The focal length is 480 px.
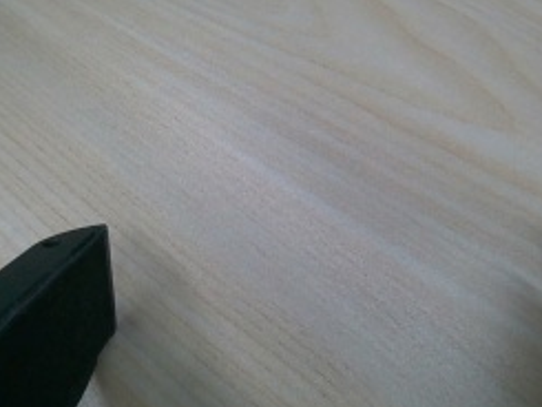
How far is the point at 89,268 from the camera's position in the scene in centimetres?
7.6

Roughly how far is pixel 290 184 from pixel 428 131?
38 mm

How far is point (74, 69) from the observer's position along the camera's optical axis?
0.134 metres

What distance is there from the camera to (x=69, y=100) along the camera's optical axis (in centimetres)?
12.9

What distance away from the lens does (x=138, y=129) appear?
4.87 inches

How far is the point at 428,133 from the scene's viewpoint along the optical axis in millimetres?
121

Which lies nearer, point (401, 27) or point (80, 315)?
point (80, 315)

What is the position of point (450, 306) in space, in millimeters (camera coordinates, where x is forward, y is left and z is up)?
(99, -38, -22)

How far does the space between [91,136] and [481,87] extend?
103 millimetres

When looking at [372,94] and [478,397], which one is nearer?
[478,397]

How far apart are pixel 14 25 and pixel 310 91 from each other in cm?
9.0

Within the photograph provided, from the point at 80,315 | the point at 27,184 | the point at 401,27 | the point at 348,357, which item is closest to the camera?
the point at 80,315

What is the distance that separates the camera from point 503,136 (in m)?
0.119

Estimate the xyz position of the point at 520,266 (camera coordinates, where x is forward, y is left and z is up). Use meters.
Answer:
(0.103, -0.055, -0.014)

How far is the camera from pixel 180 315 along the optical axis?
0.330 feet

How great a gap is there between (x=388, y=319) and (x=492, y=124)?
0.195ft

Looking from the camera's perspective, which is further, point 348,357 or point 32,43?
point 32,43

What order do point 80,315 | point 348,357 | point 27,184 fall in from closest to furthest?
point 80,315 < point 348,357 < point 27,184

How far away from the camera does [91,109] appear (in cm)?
12.7

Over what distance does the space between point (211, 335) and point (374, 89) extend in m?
0.076

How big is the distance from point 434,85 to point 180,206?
0.074 metres

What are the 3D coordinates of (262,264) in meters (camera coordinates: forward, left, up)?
(0.105, 0.002, -0.013)

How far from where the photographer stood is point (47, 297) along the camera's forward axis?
0.213ft
